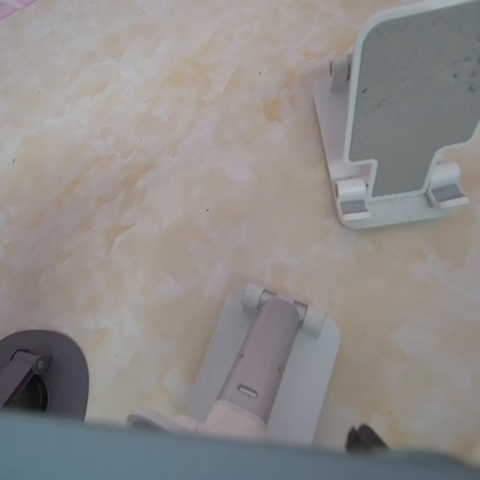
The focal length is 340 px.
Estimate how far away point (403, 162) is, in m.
0.18
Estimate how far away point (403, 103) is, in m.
0.16
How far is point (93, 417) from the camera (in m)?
0.20
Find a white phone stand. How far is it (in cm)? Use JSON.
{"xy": [428, 61], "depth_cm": 14.4}
